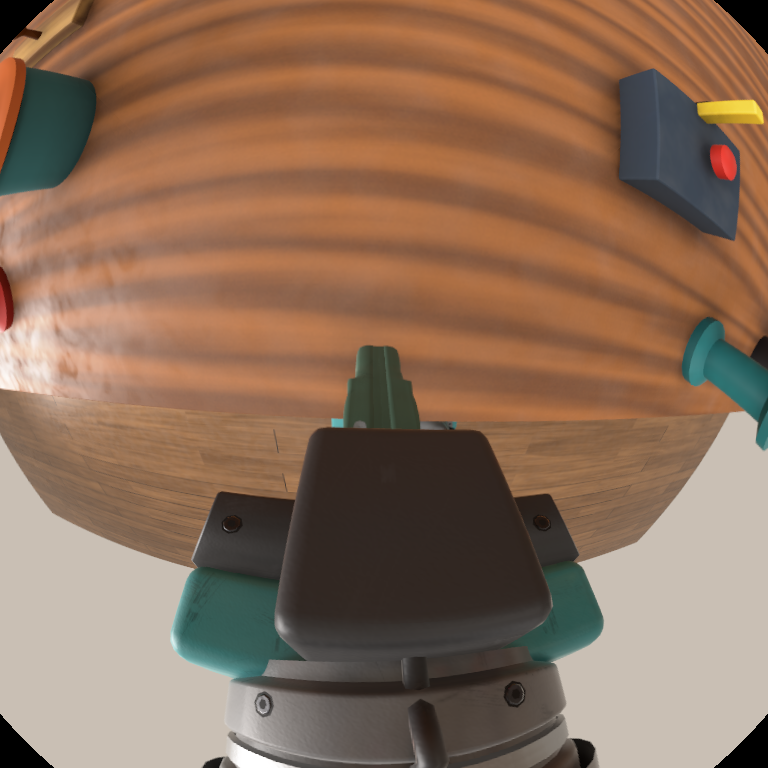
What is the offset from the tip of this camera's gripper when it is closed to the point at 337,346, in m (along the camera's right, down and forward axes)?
(-0.026, -0.011, 0.028)

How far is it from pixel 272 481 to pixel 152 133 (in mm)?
1528

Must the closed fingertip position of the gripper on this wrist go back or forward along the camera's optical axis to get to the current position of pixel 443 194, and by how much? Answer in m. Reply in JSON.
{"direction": "back", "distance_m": 0.019}

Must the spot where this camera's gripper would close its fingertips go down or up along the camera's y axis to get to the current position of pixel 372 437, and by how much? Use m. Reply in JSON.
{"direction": "down", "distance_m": 0.022}

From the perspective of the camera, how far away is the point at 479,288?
7.05 inches

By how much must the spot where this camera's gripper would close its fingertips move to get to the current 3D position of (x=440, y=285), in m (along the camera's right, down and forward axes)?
(0.038, -0.047, 0.010)

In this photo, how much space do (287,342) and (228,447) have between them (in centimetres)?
134.3

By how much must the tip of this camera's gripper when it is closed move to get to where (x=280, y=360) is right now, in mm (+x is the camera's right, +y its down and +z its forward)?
(-67, -2, 31)

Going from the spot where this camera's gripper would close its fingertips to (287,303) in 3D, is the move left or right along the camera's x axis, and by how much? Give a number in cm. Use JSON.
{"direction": "left", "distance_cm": 5.6}

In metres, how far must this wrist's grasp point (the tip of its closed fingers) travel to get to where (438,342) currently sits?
0.051

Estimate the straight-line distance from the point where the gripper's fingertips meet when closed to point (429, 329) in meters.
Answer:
0.046

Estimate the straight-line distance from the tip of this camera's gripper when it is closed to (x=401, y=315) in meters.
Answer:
0.038

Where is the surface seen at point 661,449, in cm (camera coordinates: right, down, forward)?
(201.0, 47.4, 152.7)

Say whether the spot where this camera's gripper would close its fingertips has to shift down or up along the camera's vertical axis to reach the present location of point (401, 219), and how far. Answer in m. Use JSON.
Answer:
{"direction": "up", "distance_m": 0.080}

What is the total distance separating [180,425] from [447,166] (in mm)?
1526

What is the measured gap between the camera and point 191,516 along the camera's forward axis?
5.307 feet

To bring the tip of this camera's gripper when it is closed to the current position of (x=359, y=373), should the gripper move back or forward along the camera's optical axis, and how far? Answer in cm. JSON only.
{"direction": "back", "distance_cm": 3.3}

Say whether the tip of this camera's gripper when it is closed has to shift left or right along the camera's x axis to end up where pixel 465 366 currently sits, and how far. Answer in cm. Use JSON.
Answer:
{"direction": "right", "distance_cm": 6.0}

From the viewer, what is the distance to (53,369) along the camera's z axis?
18.7 cm

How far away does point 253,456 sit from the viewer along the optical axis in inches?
52.53
